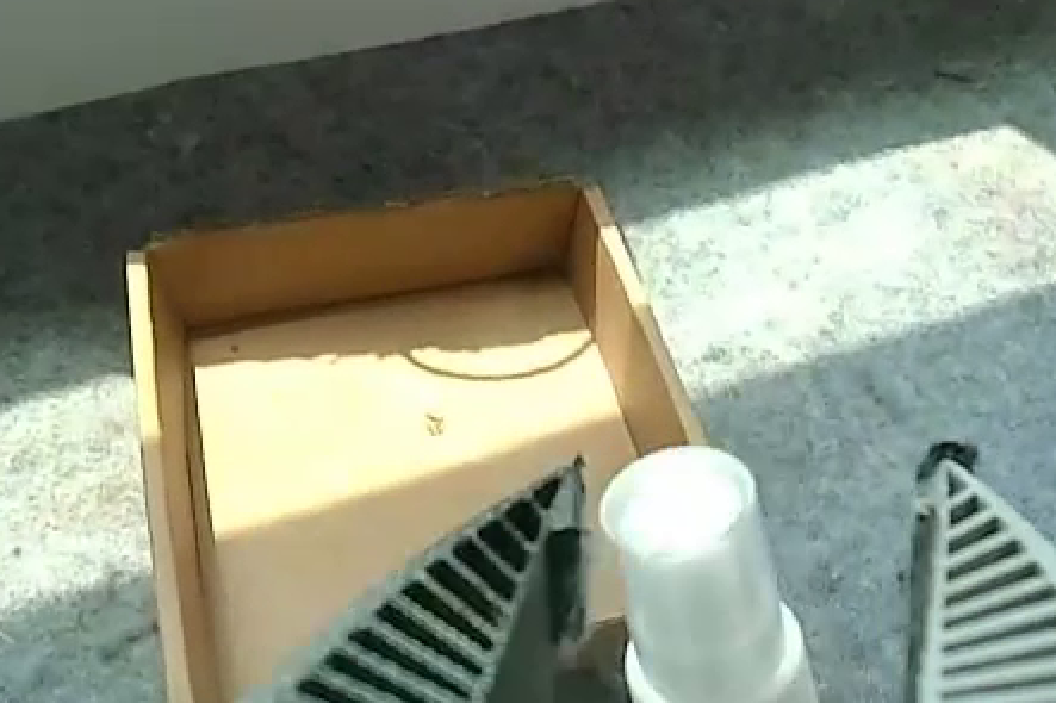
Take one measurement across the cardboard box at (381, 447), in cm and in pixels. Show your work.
True size ≈ 15.2 cm
Edges: (145, 481), (688, 404)
Size in the image = sqrt((688 - 145)^2 + (481 - 404)^2) = 548 px
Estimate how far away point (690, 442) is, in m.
0.316
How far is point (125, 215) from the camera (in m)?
0.393
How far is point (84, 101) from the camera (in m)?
0.422
